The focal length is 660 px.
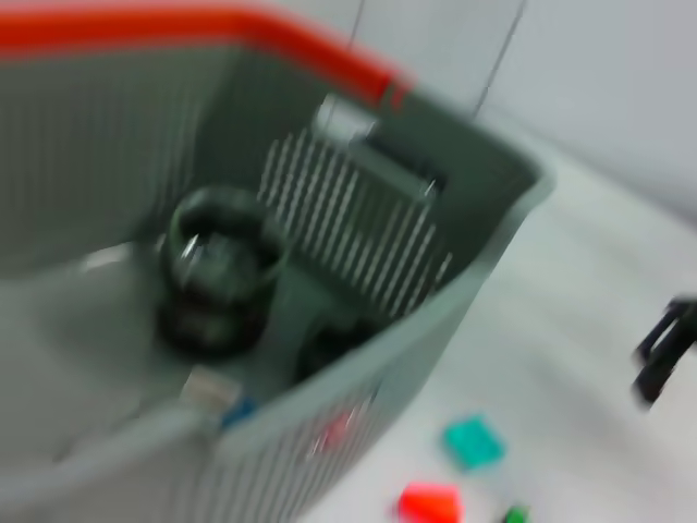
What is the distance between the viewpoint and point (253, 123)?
0.495 metres

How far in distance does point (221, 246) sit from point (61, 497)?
29.7cm

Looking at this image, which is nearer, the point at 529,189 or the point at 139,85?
the point at 529,189

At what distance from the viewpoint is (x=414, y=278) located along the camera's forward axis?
1.545 feet

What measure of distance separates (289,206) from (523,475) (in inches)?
10.14

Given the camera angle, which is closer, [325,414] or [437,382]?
[325,414]

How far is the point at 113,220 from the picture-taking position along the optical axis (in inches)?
18.79

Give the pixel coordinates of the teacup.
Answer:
(218,262)

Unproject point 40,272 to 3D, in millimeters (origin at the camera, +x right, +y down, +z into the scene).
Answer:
(-204, 5, 455)

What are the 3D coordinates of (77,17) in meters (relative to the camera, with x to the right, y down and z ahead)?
(-0.145, -0.137, 0.370)

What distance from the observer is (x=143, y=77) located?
424 millimetres

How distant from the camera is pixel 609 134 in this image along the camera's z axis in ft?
2.901

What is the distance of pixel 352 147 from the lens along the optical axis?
47.1 centimetres

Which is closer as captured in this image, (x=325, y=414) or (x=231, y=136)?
(x=325, y=414)

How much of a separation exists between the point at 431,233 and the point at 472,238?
0.109ft

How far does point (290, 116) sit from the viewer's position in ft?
1.587

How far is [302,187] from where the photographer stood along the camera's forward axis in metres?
0.504

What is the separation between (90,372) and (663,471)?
1.334 feet
